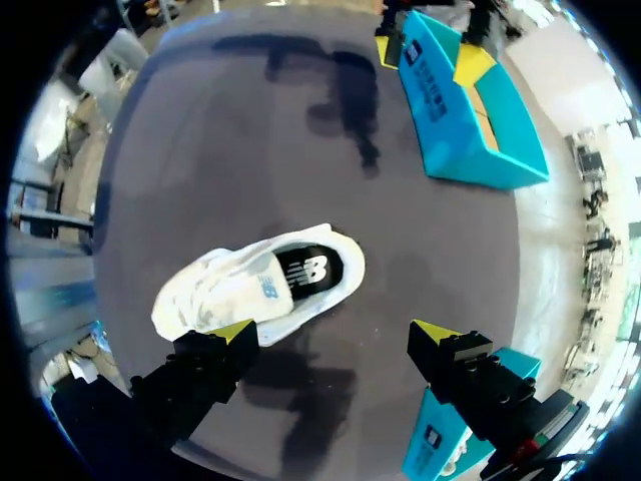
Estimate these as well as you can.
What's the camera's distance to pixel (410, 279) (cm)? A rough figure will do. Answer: approx. 32 cm
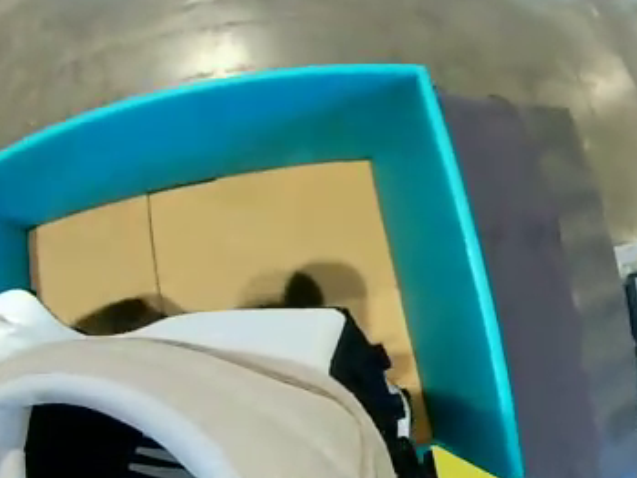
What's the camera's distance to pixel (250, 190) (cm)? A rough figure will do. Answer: approx. 34 cm
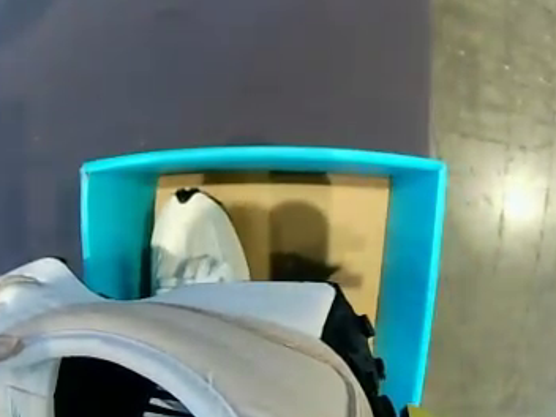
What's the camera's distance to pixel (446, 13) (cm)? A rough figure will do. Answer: approx. 112 cm
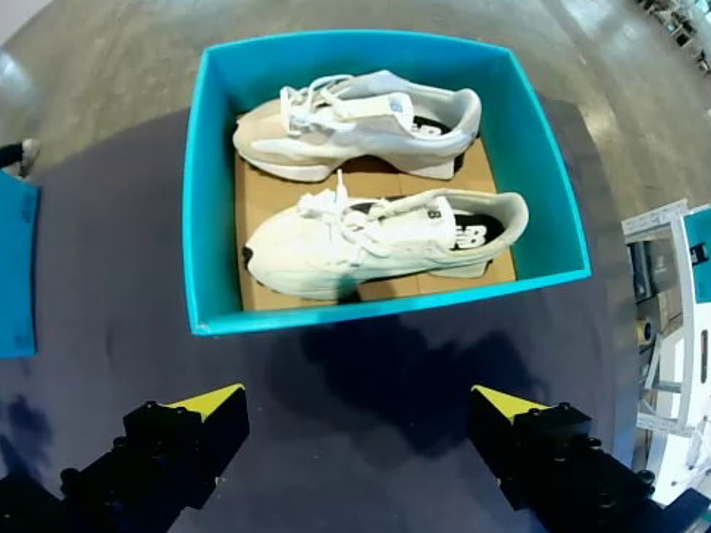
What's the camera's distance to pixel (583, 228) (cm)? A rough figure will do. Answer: approx. 42 cm
